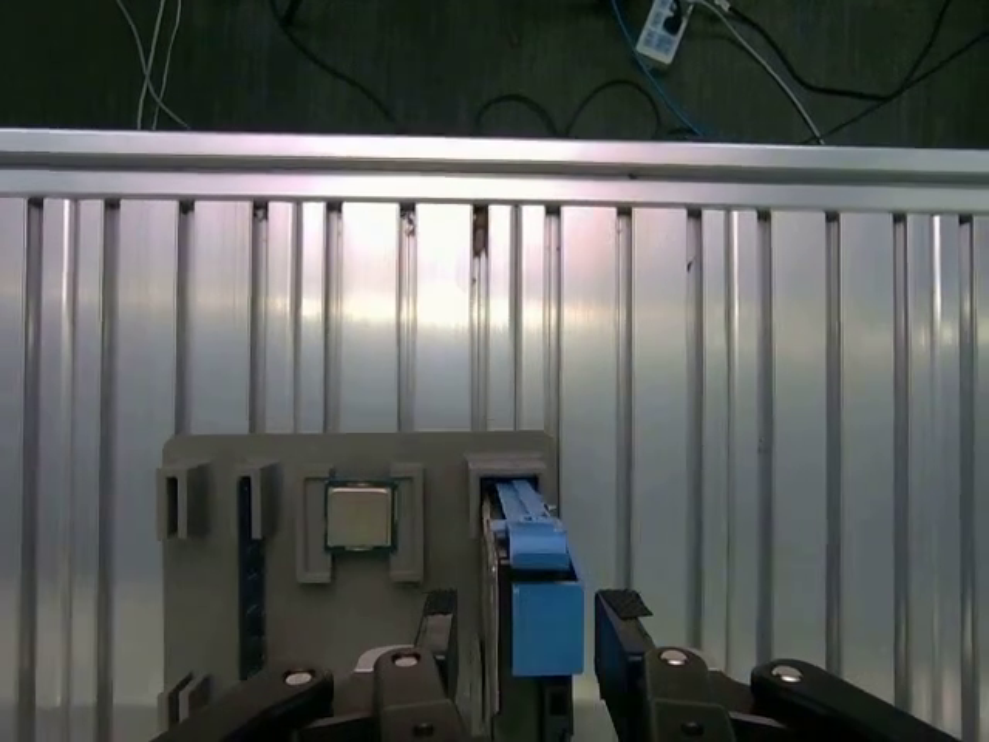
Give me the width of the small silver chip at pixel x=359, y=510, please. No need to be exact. Approx. 3 centimeters.
